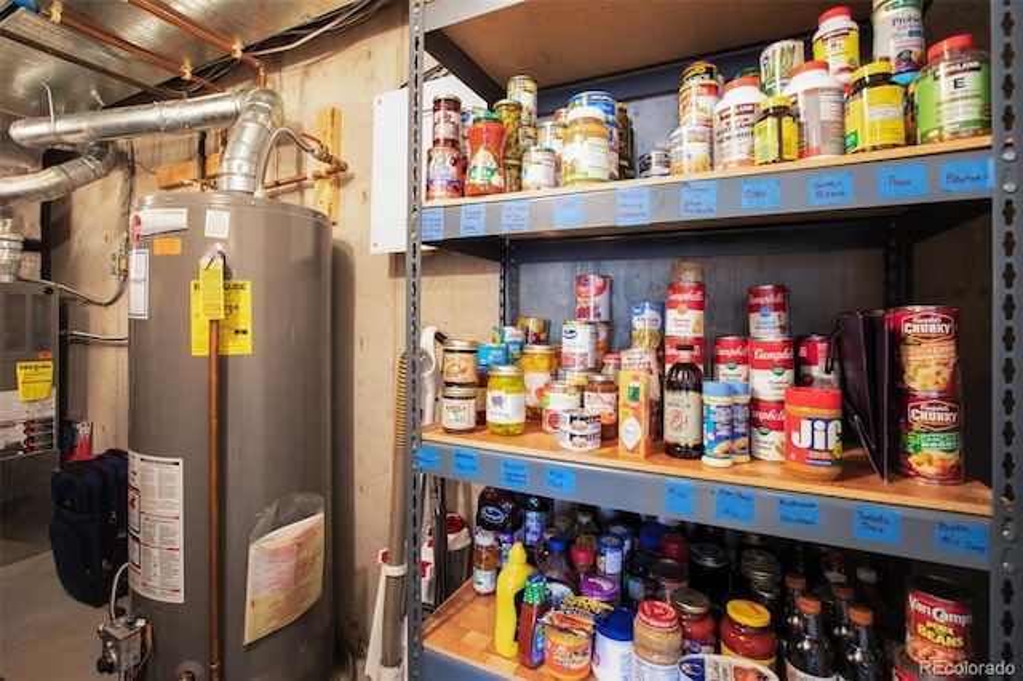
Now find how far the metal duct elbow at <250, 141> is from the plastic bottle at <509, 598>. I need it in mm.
I get 1372 millimeters.
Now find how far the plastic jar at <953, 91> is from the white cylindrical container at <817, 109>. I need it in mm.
I get 155 millimeters.
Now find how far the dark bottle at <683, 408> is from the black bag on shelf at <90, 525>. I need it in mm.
I get 2316 millimeters.
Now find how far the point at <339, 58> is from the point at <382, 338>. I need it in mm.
I get 964 millimeters.
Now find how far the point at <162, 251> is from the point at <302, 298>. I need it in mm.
I get 336 millimeters.
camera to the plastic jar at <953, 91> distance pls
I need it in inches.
The plastic jar at <953, 91> sits about 27 inches away.
